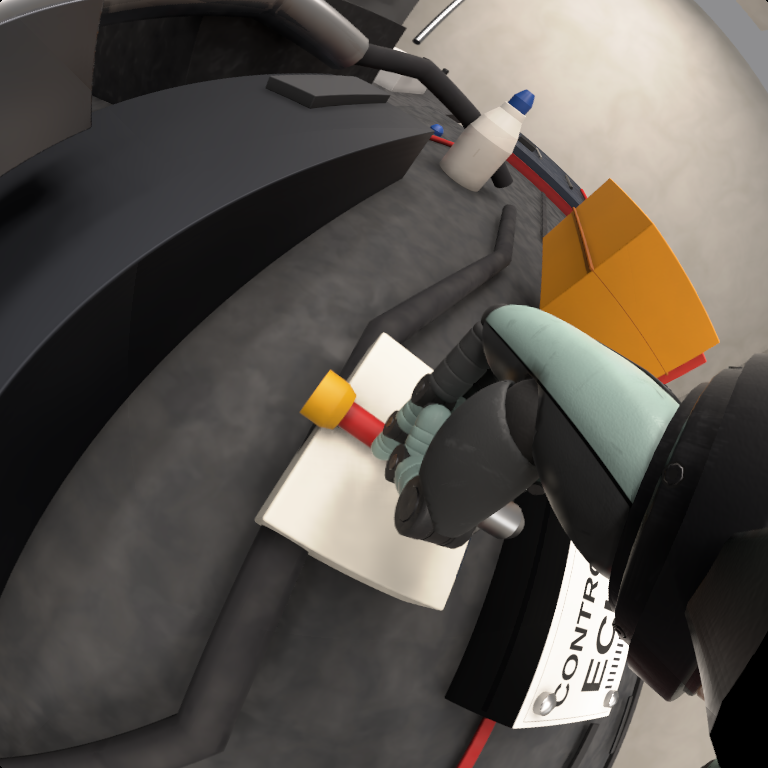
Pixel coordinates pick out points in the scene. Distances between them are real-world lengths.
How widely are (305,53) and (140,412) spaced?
0.74 metres

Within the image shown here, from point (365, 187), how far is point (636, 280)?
14.51 inches

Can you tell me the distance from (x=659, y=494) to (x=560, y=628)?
0.874 feet

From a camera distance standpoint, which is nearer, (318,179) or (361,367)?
(361,367)

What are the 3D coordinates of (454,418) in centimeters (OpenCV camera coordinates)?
(1.9, 0.9, 8.5)

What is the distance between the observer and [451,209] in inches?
22.73

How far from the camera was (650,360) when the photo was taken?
0.33 metres

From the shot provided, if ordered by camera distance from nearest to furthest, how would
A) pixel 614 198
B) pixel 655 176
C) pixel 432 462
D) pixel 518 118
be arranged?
pixel 432 462 < pixel 614 198 < pixel 518 118 < pixel 655 176

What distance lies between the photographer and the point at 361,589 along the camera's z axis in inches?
8.91

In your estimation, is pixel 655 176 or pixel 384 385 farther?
pixel 655 176

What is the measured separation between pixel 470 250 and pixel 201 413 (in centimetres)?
49.7

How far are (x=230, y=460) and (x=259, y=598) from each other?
111 millimetres

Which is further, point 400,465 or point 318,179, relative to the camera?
point 318,179

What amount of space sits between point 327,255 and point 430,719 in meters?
0.51

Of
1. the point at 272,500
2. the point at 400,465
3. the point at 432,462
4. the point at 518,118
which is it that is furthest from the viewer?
the point at 518,118

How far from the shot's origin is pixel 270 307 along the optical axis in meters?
0.30

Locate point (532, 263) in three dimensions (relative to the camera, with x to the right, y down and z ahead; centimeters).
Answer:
(34.0, -27.6, 65.9)

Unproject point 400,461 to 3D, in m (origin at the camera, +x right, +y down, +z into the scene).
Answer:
(0.007, 0.031, 0.127)

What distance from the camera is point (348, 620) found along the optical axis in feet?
0.69

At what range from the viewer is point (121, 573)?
0.485ft

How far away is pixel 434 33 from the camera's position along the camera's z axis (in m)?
1.45

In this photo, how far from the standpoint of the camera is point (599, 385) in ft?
0.18

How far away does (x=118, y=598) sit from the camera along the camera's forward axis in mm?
138
